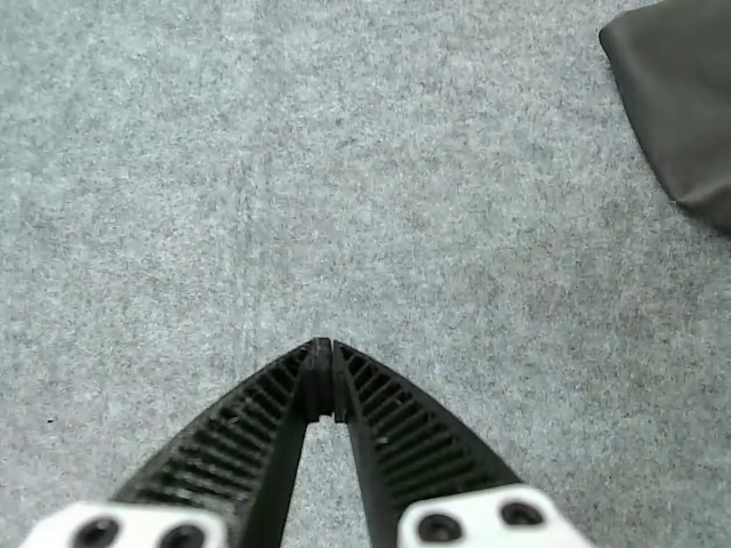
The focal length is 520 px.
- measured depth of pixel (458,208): 27 centimeters
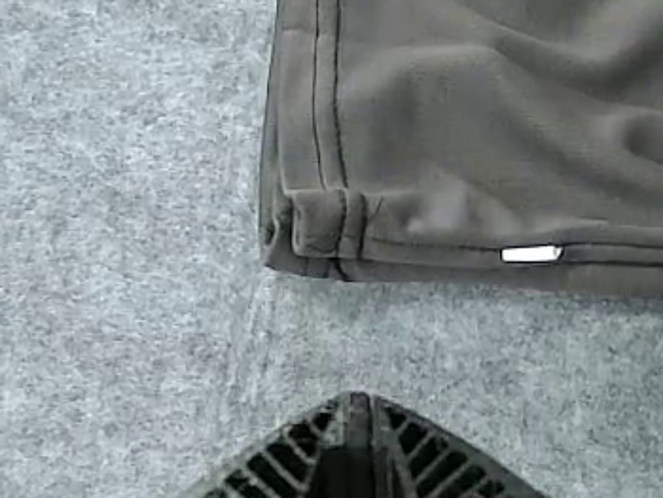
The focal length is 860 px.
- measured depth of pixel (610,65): 26 centimeters
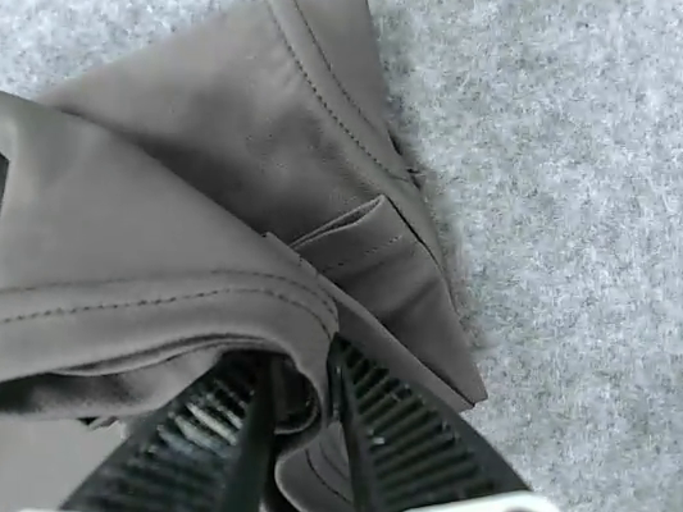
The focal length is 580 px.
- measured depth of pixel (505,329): 20 centimeters
